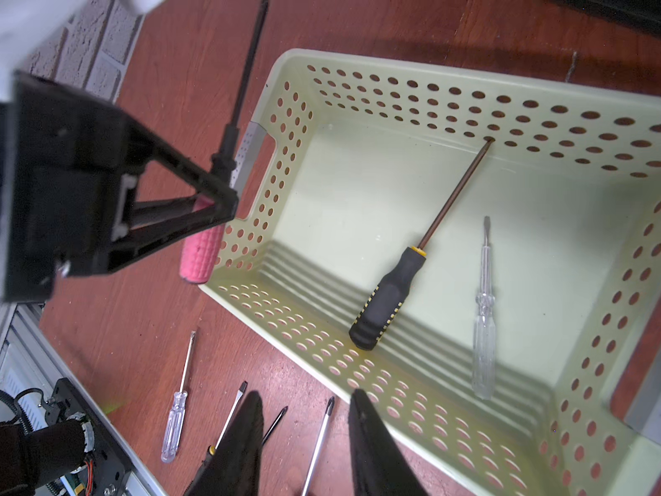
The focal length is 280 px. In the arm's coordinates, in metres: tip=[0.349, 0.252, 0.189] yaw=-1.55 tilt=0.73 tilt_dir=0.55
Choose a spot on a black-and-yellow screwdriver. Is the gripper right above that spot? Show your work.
Black-and-yellow screwdriver: at (380, 304)
Spot straight below the gripper: (392, 338)
Gap right in the image ~ -0.005 m
Gap up in the image ~ 0.028 m
Image right, in the arm's axes = (cos(yaw), sin(yaw)) = (cos(-1.55), sin(-1.55)) = (0.021, -1.000)
Image up, in the arm's axes = (-sin(yaw), cos(yaw)) = (1.000, 0.021)
Move = gap right * image right + gap up * image up = -0.005 * (0.021, -1.000) + 0.028 * (1.000, 0.021) = (0.028, 0.006) m
Goal = tip + move = (0.349, 0.252) + (0.028, 0.006) = (0.377, 0.258) m
Length of the move = sqrt(0.028**2 + 0.006**2) = 0.029 m
Lined up (within 0.02 m)? 0.029 >= 0.02, so no
